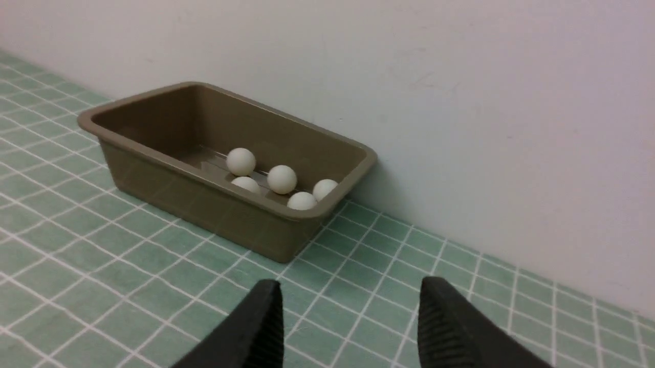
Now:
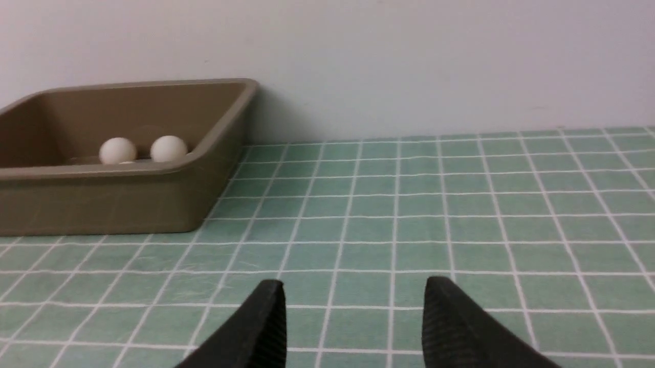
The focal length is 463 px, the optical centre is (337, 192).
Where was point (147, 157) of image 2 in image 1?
[262, 173]
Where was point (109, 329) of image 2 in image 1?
[199, 326]
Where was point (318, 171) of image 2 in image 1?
[400, 254]
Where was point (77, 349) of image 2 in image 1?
[171, 332]
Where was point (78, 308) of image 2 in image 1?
[179, 294]
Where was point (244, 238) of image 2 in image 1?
[323, 291]
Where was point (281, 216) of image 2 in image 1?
[358, 284]
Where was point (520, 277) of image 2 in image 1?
out of view
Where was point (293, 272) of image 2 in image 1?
[357, 346]
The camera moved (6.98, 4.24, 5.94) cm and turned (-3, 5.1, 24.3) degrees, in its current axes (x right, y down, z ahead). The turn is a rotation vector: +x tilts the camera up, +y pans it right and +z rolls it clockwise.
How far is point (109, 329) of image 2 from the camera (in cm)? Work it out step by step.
Match in image 1: (199, 326)
Lens distortion: small
Corrected for the turn = (199, 326) rotated by (3, -5.1, -24.3) degrees = (221, 357)
Disparity in x = 221 - 109 = 112 px
Pixels from centre = 221 - 337 = -116 px
Depth = (focal length * move right - pixels from centre * move ahead) / disparity = (463 * 6.98 - (-116) * 5.94) / 112 = (3231.74 - (-689.04)) / 112 = 3920.78 / 112 = 35.0 cm
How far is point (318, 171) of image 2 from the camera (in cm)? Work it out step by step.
Match in image 1: (400, 254)
Lens distortion: small
Corrected for the turn = (400, 254) rotated by (3, -5.1, -24.3) degrees = (374, 207)
Disparity in x = 374 - 318 = 56 px
Pixels from centre = 374 - 337 = 37 px
Depth = (focal length * move right - pixels from centre * move ahead) / disparity = (463 * 6.98 - 37 * 5.94) / 56 = (3231.74 - 219.78) / 56 = 3011.96 / 56 = 53.8 cm
